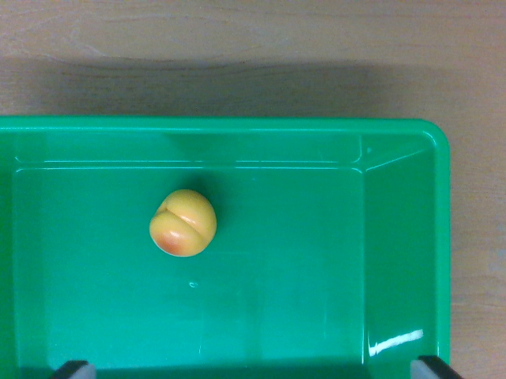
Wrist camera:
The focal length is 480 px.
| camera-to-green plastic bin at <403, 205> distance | 414mm |
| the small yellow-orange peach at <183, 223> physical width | 58mm |
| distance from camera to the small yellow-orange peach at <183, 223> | 429mm |
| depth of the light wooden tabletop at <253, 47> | 482mm |
